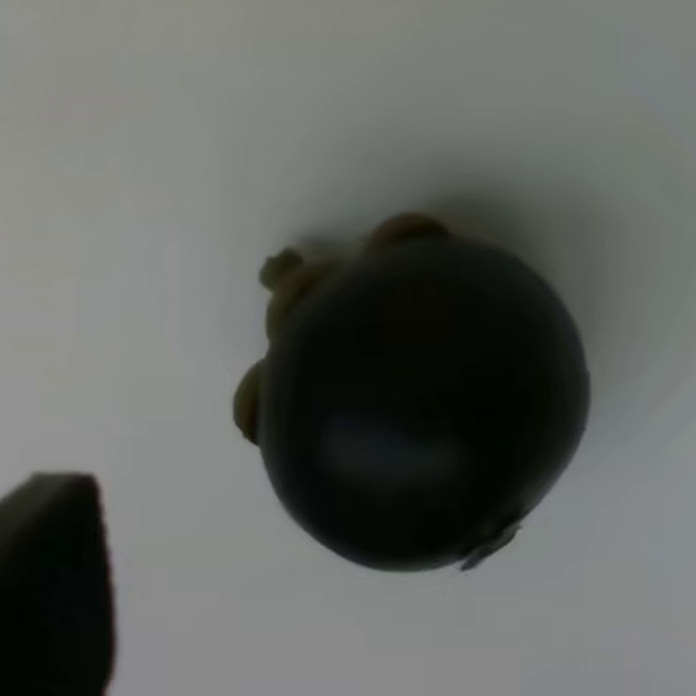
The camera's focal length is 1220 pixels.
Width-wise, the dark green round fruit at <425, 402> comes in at 6 cm.
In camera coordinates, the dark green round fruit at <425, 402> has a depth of 21 cm.
